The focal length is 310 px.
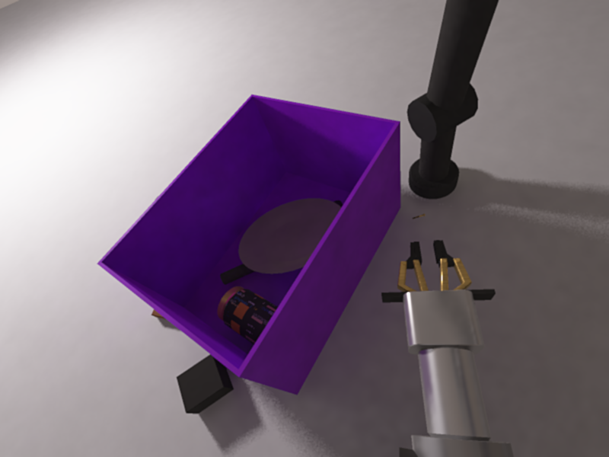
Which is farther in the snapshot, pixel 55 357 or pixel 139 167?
pixel 139 167

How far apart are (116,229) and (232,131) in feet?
1.570

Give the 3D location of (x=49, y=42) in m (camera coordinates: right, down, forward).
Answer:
(-1.563, -1.143, 1.896)

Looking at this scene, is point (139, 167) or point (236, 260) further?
point (139, 167)

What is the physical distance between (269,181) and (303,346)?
40.7cm

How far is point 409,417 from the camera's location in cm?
44.7

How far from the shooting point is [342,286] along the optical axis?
497mm

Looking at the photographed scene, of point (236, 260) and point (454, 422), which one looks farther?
point (236, 260)

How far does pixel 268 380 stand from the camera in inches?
15.16

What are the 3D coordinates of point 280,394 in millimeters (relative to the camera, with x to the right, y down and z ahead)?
(-39, 272, 507)

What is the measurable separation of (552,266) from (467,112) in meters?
0.287

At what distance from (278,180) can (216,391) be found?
467 mm

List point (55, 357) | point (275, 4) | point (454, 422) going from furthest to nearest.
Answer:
point (275, 4), point (55, 357), point (454, 422)

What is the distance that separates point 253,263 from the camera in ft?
1.893

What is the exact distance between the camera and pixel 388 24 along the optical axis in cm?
101.2

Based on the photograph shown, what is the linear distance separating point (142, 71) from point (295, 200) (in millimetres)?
1092

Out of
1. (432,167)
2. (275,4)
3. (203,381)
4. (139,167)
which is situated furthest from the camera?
(275,4)

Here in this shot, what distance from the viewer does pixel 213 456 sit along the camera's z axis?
48.5cm

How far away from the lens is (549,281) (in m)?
0.493

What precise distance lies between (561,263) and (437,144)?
0.910ft

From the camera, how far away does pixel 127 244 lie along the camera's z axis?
487 mm

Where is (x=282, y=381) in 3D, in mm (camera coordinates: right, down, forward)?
(-30, 211, 426)

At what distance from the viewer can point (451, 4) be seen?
34.5 cm
